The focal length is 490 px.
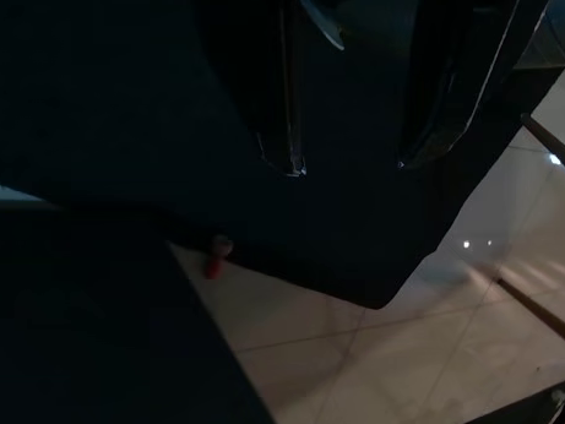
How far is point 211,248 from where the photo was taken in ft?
2.921

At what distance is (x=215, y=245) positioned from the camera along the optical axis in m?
0.888

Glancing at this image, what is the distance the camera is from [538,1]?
0.063m

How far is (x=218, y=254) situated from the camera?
2.944ft

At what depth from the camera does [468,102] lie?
7.7 cm
